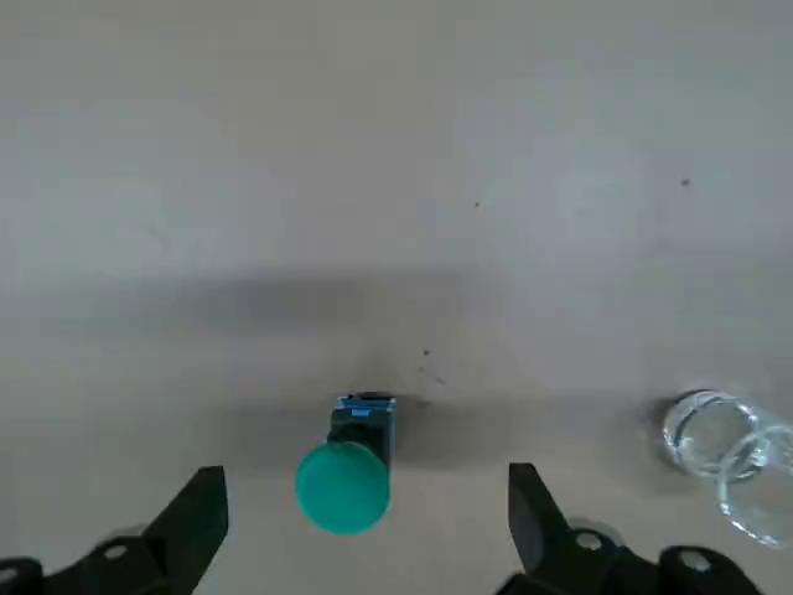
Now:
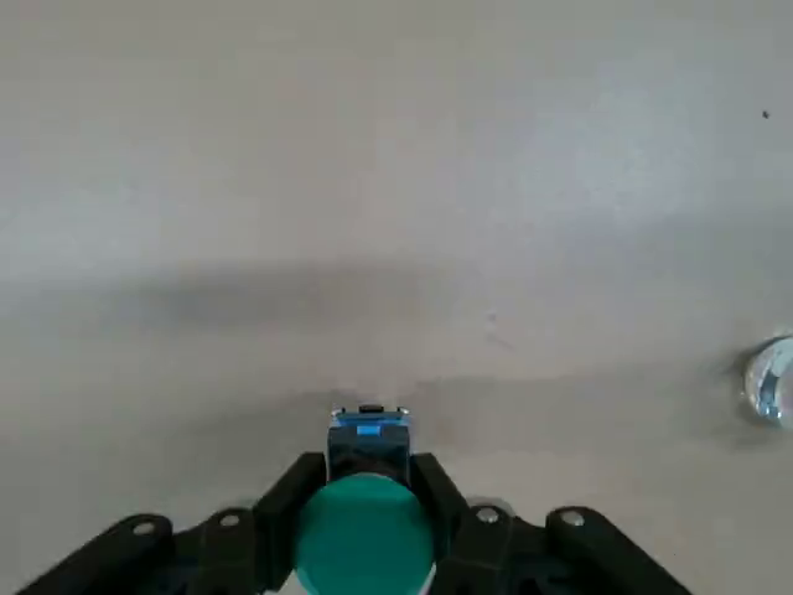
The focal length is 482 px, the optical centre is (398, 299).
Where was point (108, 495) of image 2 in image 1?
[84, 481]
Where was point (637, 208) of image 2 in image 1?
[562, 261]
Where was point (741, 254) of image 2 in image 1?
[662, 309]
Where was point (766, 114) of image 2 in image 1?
[685, 183]
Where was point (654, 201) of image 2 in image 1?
[579, 255]
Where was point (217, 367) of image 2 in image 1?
[181, 378]
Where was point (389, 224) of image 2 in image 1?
[335, 263]
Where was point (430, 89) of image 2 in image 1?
[376, 145]
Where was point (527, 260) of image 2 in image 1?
[457, 302]
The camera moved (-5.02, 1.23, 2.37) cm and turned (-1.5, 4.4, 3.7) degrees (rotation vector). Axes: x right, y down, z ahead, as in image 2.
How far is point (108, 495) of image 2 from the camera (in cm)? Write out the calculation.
In image 1: (84, 481)
Lens distortion: small
Without the rotation = (84, 481) rotated by (1.5, -4.4, -3.7) degrees = (45, 498)
Shift in x = 45 - 108 = -63 px
Pixels from centre = 45 - 398 = -353 px
Depth = (focal length · move right - pixels from centre · move ahead) / shift = (482 · (-5.02) - (-353) · 2.37) / (-63) = (-2419.64 - (-836.61)) / (-63) = -1583.03 / (-63) = 25.1 cm
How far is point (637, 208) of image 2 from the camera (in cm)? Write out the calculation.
In image 1: (562, 261)
Lens distortion: small
Without the rotation = (562, 261) rotated by (1.5, -4.4, -3.7) degrees = (519, 240)
Shift in x = 519 - 637 = -118 px
Pixels from centre = 519 - 398 = 121 px
Depth = (focal length · move right - pixels from centre · move ahead) / shift = (482 · (-5.02) - 121 · 2.37) / (-118) = (-2419.64 - 286.77) / (-118) = -2706.41 / (-118) = 22.9 cm
